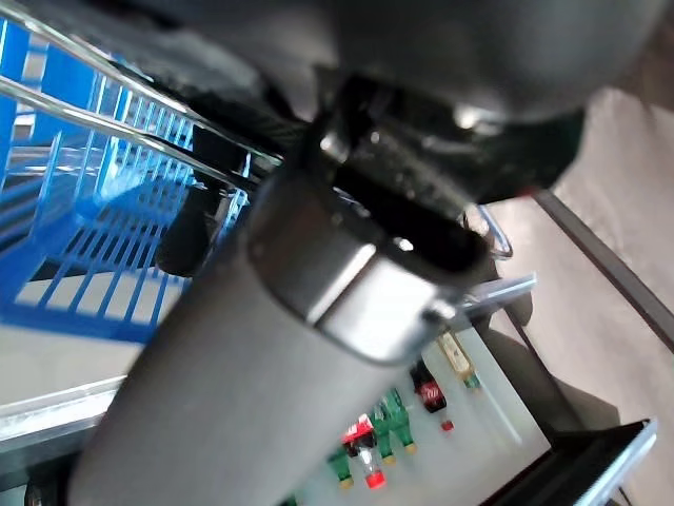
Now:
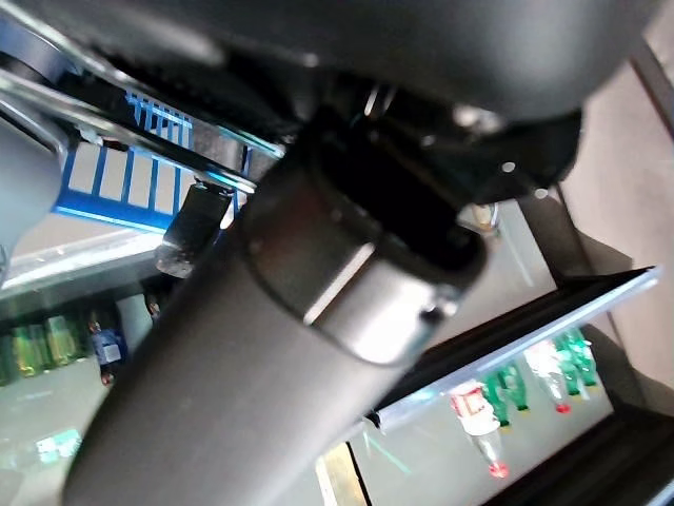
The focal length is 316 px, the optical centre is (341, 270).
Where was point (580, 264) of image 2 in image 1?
[565, 415]
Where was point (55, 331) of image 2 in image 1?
out of view
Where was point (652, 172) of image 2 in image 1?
[608, 317]
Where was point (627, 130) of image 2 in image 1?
[572, 279]
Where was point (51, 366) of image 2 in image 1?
out of view
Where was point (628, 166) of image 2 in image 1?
[582, 311]
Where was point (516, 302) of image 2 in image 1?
[513, 469]
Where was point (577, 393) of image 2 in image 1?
out of view
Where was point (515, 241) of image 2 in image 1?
[495, 392]
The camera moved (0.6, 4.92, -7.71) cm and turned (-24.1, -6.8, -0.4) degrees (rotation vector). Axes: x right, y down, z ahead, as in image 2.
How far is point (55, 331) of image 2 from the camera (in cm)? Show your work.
In image 1: out of view, so can't triangulate
Depth by eye ≈ 66.7 cm
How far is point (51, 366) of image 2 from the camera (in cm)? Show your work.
In image 1: out of view, so can't triangulate
Depth by eye ≈ 65.7 cm
